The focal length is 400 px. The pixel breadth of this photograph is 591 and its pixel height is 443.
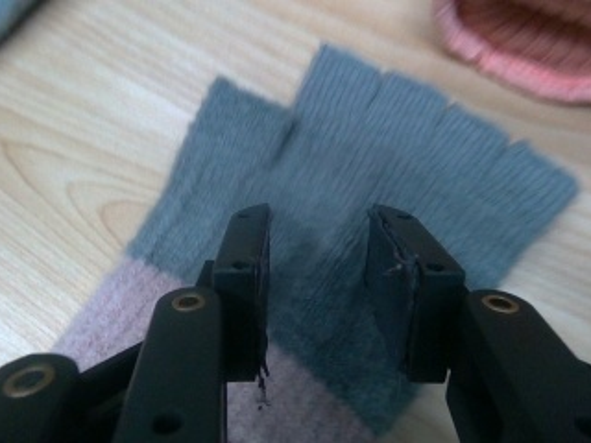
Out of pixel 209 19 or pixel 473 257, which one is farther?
pixel 209 19

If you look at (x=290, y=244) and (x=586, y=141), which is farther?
(x=586, y=141)

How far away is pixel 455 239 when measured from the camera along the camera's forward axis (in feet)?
0.339

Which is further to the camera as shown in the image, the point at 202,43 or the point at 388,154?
the point at 202,43

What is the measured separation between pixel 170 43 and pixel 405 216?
11.9cm

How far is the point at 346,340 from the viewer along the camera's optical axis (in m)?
0.093

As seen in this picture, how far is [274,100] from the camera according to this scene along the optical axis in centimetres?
14.6

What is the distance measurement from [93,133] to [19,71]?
43mm

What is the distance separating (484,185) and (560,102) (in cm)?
7.1

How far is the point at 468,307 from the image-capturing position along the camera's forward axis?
0.219 feet

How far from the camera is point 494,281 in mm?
107

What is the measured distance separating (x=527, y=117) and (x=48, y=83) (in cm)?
17.8

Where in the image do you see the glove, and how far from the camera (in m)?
(407, 150), 0.113 m

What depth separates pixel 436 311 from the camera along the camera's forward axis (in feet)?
0.227

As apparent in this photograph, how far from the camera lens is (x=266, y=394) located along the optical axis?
0.088 meters

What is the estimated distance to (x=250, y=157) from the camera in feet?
0.375

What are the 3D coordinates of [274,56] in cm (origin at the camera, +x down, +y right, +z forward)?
(-6.4, -0.8, 15.4)

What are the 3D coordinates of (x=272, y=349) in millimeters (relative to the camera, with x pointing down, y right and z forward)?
(29, -5, 92)
